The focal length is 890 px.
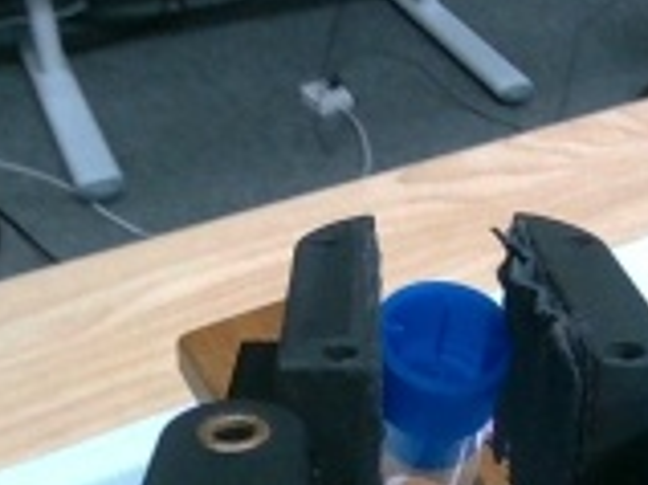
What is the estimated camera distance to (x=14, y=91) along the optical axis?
158.7 centimetres

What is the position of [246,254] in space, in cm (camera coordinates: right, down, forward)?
(-2.8, 0.5, 32.9)

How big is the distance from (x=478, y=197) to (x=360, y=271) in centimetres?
27.5

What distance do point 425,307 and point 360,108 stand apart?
1.490 metres

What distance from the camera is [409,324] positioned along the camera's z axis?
97 millimetres

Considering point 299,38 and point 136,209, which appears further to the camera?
point 299,38

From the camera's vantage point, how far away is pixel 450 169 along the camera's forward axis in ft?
1.231

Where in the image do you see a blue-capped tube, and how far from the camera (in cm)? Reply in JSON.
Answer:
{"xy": [442, 389], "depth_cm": 9.1}

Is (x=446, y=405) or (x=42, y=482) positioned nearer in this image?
(x=446, y=405)

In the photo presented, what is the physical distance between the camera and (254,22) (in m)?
1.806

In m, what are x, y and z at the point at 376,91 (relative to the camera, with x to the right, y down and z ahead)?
(0.097, -0.272, 1.609)

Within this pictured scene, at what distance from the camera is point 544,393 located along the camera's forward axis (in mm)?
83

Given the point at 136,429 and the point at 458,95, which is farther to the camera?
the point at 458,95

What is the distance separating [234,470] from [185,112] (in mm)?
1515

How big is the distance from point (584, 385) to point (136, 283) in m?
0.257

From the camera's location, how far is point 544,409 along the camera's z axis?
0.083 meters

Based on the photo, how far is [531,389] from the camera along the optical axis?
0.285 ft

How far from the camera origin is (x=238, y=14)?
1836mm
